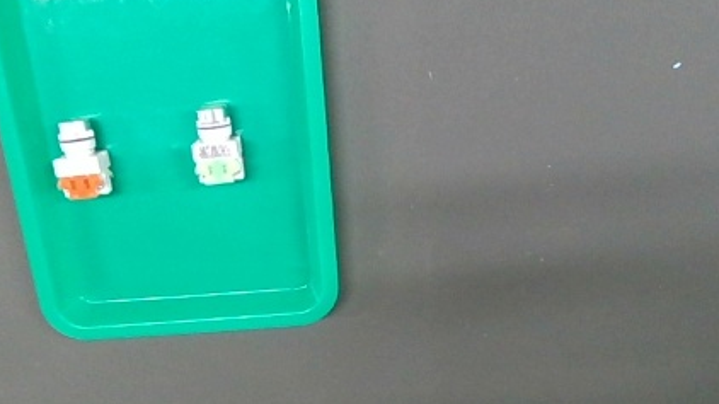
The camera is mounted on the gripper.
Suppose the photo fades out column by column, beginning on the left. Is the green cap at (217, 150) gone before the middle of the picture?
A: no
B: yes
B: yes
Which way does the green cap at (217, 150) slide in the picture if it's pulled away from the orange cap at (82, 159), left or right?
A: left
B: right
B: right
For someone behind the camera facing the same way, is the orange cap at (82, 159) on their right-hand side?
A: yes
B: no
B: no
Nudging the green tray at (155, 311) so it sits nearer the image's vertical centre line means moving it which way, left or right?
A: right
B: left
A: right
